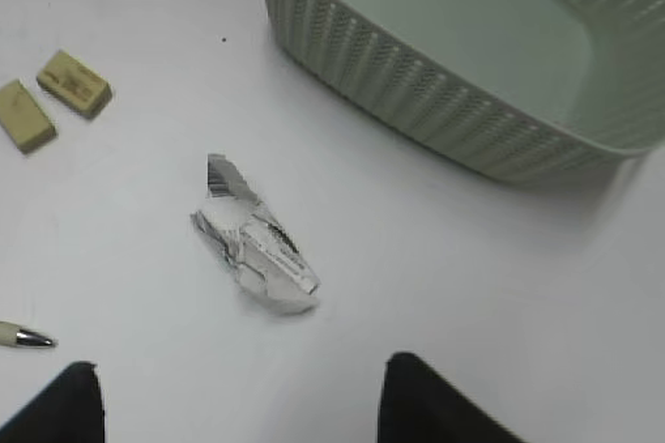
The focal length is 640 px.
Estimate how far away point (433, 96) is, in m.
0.294
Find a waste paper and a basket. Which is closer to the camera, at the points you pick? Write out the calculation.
Waste paper: pixel (255, 250), depth ~ 33.7 cm
Basket: pixel (456, 93), depth ~ 28.1 cm
Depths: 28.1 < 33.7
Closer: basket
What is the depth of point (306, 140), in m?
0.354
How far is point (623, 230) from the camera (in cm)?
36.0
